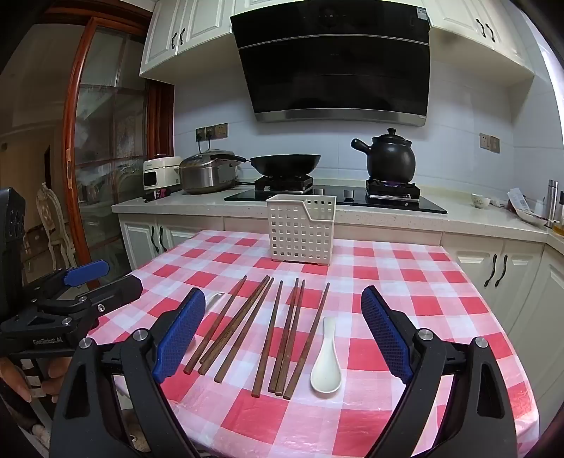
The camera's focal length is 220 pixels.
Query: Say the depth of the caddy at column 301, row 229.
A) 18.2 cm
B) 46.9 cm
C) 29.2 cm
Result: B)
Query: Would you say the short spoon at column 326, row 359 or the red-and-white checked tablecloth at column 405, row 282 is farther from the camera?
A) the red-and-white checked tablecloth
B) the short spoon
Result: A)
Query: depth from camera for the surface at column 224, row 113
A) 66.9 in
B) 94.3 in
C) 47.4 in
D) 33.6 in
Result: C)
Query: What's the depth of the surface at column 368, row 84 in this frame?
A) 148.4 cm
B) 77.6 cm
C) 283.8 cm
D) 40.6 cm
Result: B)
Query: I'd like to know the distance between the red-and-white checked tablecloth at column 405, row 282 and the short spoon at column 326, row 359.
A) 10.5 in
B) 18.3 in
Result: A)
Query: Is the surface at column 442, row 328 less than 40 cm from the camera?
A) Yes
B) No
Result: A)
